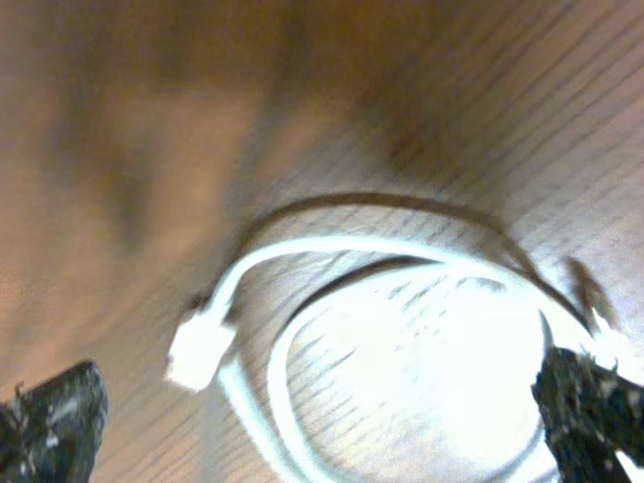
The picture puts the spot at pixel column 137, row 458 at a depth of 15.9 centimeters.
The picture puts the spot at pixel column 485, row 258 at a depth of 10.9 centimeters.
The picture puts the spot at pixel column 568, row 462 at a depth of 8.1 centimeters.
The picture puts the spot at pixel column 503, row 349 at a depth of 11.9 centimeters.
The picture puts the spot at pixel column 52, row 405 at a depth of 7.8 centimeters.
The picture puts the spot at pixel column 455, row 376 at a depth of 12.5 centimeters.
